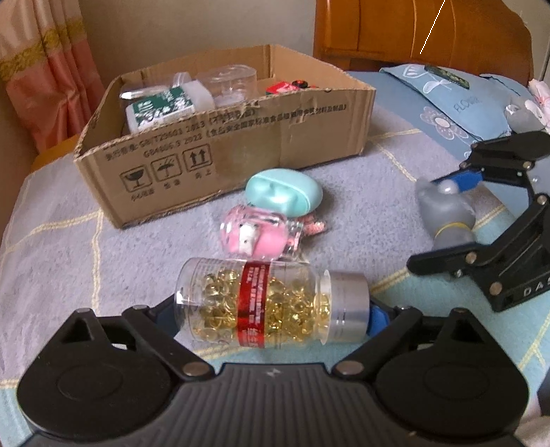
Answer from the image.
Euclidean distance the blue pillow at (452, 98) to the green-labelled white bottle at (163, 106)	692 millimeters
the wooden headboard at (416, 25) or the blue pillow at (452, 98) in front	The blue pillow
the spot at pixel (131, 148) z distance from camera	133 millimeters
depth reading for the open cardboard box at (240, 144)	170 millimeters
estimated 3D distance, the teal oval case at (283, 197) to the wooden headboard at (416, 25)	985 millimeters
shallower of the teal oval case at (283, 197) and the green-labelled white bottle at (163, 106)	The teal oval case
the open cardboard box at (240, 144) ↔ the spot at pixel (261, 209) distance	49 millimeters
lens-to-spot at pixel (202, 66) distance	312 millimeters
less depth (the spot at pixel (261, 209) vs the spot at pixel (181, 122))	The spot at pixel (181, 122)
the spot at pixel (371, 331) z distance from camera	105 millimeters
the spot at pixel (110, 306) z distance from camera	136 millimeters
